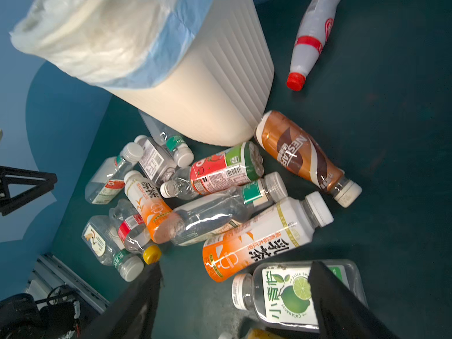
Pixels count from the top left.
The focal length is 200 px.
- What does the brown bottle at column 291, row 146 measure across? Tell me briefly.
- Just about 4.7 cm.
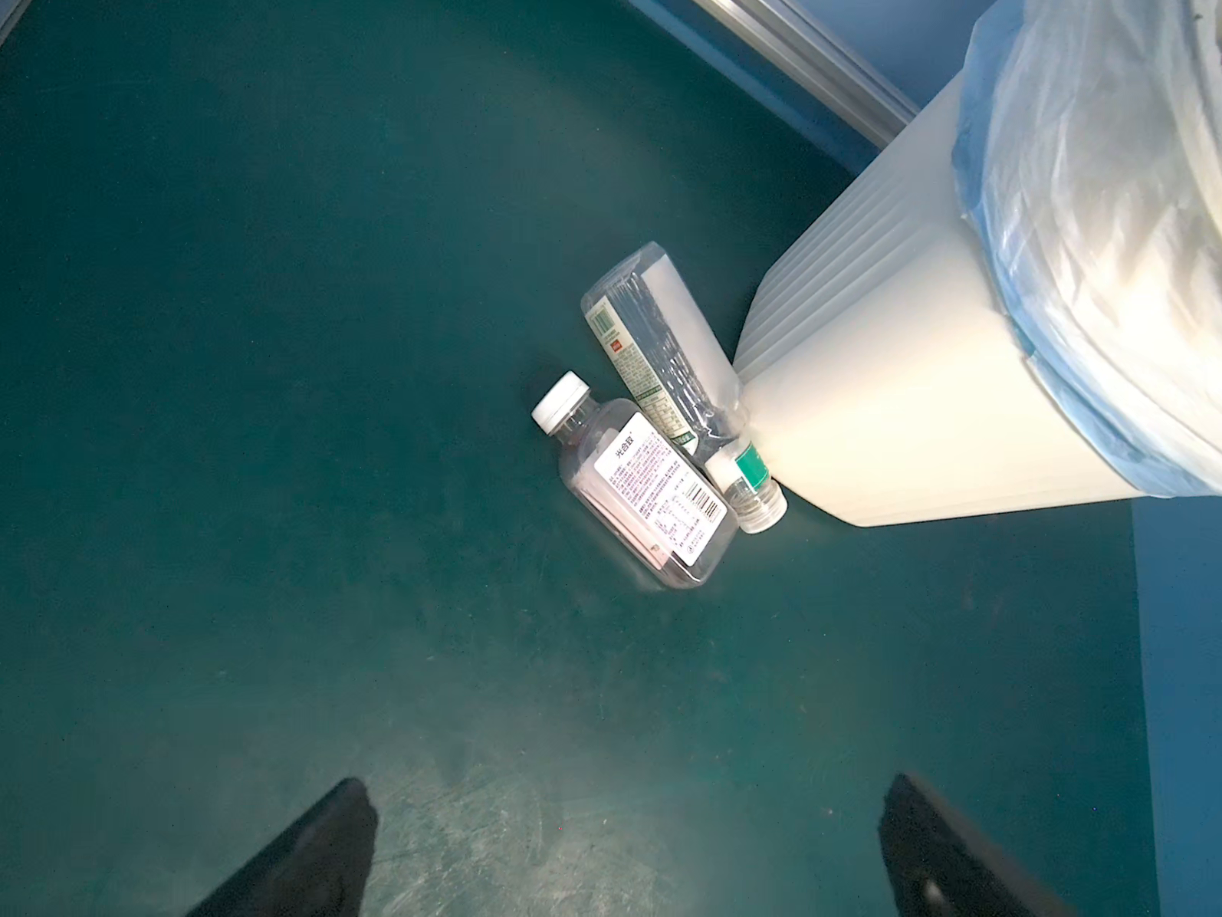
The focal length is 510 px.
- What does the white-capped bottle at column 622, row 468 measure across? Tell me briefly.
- Just about 6.8 cm.
